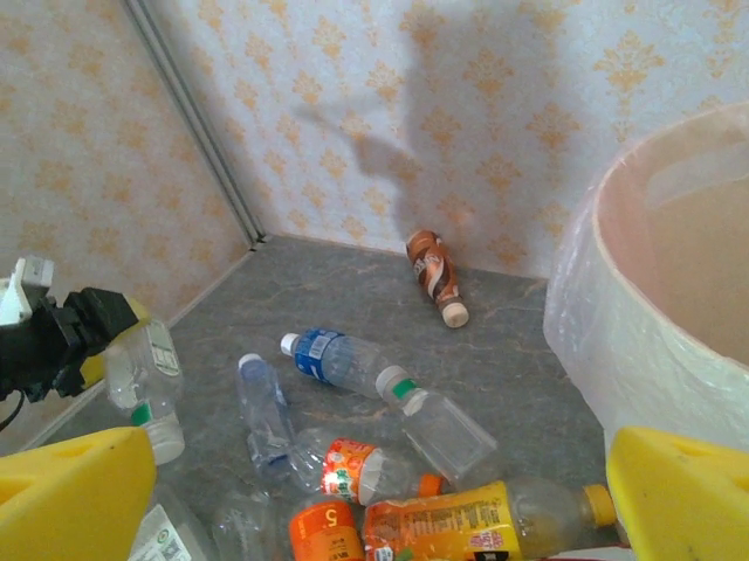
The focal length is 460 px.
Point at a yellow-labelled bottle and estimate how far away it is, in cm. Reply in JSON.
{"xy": [523, 517], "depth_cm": 36.1}
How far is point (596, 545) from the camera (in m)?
0.37
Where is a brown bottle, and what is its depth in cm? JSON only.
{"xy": [425, 248], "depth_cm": 66.8}
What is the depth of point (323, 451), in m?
0.46
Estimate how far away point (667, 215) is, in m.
0.28
